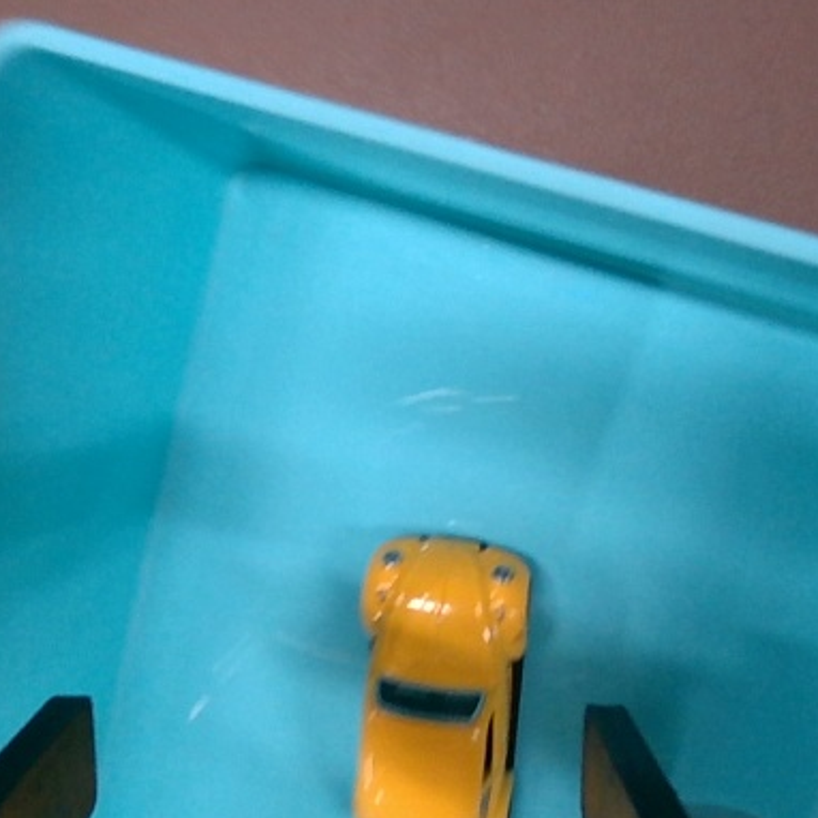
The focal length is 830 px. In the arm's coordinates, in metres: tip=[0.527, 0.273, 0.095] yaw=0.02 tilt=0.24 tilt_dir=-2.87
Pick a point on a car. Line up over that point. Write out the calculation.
Car: at (444, 600)
Spot straight below the gripper: (409, 629)
Gap right in the image ≈ 0.008 m
Gap up in the image ≈ 0.008 m
Image right, in the arm's axes = (cos(yaw), sin(yaw)) = (cos(0.02), sin(0.02)) = (1.000, 0.020)
Image up, in the arm's axes = (-sin(yaw), cos(yaw)) = (-0.020, 1.000)
Move = gap right × image right + gap up × image up = 0.008 × (1.000, 0.020) + 0.008 × (-0.020, 1.000) = (0.008, 0.008) m
Goal = tip + move = (0.527, 0.273) + (0.008, 0.008) = (0.535, 0.281) m
Length of the move = √(0.008² + 0.008²) = 0.011 m
Already lined up (within 0.02 m)? 0.011 < 0.02, so yes
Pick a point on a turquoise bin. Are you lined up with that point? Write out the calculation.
Turquoise bin: at (249, 332)
Spot straight below the gripper: (409, 629)
Gap right in the image ≈ -0.054 m
Gap up in the image ≈ 0.081 m
Image right, in the arm's axes = (cos(yaw), sin(yaw)) = (cos(0.02), sin(0.02)) = (1.000, 0.020)
Image up, in the arm's axes = (-sin(yaw), cos(yaw)) = (-0.020, 1.000)
Move = gap right × image right + gap up × image up = -0.054 × (1.000, 0.020) + 0.081 × (-0.020, 1.000) = (-0.056, 0.080) m
Goal = tip + move = (0.527, 0.273) + (-0.056, 0.080) = (0.471, 0.353) m
Length of the move = √((-0.056)² + 0.080²) = 0.098 m
Lined up (within 0.02 m)? 0.098 ≥ 0.02, so no
